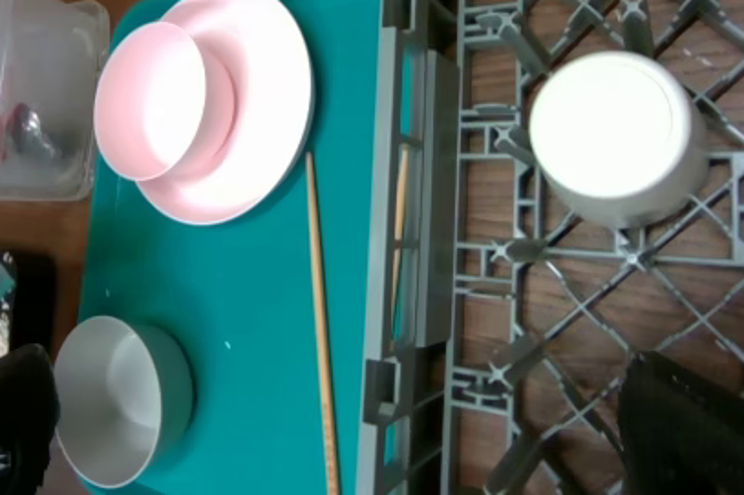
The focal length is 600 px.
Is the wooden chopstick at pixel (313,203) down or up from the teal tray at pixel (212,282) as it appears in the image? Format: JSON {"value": "up"}
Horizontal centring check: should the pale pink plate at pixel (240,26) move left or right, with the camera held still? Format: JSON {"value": "right"}
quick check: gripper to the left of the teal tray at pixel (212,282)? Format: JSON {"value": false}
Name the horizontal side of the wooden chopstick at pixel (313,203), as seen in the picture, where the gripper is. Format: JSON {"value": "right"}
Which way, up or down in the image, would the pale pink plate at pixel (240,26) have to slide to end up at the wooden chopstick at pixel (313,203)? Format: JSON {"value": "down"}
